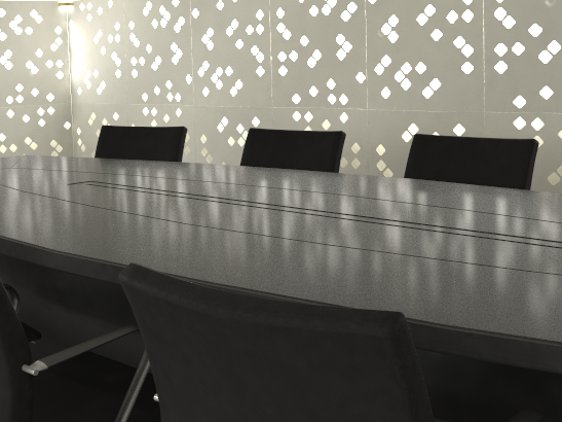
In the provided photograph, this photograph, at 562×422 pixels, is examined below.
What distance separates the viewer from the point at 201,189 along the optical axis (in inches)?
99.9

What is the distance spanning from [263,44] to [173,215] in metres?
2.62

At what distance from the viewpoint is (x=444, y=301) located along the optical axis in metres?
1.38

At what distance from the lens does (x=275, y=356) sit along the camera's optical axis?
105cm

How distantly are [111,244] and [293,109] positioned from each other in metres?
2.82

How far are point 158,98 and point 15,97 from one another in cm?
98

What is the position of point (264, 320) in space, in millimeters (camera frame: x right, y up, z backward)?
(-19, -120, -1019)

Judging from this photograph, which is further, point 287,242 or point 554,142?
point 554,142

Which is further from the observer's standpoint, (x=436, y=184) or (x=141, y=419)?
(x=436, y=184)

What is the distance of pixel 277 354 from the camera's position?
104cm

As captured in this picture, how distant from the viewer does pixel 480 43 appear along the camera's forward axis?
3.79 metres

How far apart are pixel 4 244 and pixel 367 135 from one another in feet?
8.42

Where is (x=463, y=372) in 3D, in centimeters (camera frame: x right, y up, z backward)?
(31, -27, -159)

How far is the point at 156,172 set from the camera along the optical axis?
2.94 meters

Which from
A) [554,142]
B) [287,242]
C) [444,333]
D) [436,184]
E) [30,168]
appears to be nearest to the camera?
[444,333]

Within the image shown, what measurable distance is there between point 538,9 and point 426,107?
25.0 inches

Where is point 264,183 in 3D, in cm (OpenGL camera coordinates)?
(-5, 8, -263)

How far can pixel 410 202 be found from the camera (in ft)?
7.40

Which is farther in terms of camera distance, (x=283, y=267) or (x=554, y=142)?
(x=554, y=142)

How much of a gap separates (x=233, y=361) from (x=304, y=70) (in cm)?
348

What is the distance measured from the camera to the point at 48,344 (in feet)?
8.03

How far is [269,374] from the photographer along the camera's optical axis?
1068mm

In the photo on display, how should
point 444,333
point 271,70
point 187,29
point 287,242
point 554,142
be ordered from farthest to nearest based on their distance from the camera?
point 187,29 → point 271,70 → point 554,142 → point 287,242 → point 444,333
